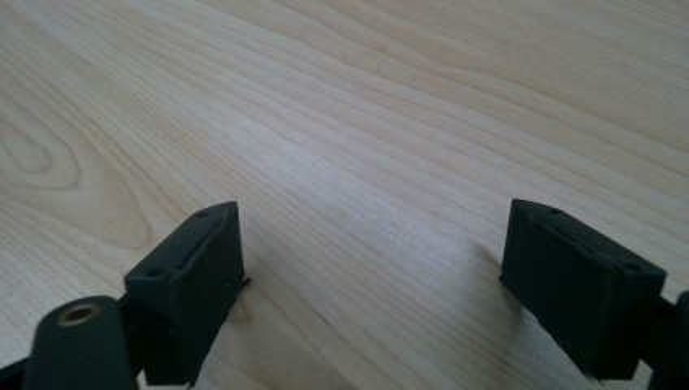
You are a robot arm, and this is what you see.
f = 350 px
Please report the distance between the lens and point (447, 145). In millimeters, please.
About 128 millimeters.
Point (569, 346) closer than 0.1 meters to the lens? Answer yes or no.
Yes.
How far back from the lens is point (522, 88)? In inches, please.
About 5.7 inches.
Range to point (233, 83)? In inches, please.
About 5.6 inches.
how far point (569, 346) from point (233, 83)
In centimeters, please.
About 13.7 centimeters.
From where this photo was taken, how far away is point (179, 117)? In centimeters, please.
About 13.3 centimeters.
